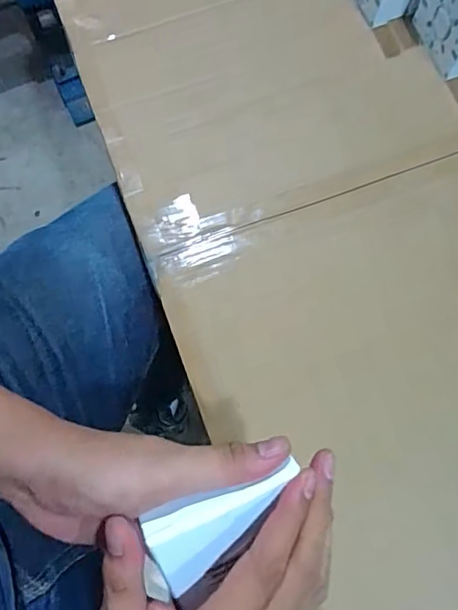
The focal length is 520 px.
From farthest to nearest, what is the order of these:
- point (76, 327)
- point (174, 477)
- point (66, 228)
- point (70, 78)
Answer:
1. point (70, 78)
2. point (66, 228)
3. point (76, 327)
4. point (174, 477)

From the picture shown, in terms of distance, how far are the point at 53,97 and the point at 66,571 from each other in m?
1.336

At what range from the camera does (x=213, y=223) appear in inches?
20.21

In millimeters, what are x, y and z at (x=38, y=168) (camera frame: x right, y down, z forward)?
(-514, -368, 1371)

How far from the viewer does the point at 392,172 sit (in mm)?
525

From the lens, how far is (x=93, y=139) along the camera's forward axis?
1.367 meters

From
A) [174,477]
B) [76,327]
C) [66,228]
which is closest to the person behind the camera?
[174,477]

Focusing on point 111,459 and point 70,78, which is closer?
point 111,459

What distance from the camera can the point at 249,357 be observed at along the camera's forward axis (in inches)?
25.26

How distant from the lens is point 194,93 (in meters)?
0.566

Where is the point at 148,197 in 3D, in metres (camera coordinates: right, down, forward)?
(-0.081, -0.109, 0.516)

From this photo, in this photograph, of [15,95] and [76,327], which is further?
[15,95]

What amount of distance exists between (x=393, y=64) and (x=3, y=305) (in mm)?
478

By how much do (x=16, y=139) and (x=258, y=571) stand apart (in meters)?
1.402

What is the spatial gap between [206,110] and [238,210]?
0.425 feet

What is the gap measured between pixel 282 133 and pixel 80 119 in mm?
1023

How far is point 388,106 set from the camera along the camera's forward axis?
0.557 m

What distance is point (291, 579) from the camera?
263 millimetres

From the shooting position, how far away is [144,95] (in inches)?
21.86

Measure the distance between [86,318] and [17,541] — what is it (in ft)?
0.610

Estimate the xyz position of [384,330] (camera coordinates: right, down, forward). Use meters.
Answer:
(0.183, 0.029, 0.620)

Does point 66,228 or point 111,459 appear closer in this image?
point 111,459

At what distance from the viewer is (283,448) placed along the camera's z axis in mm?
270
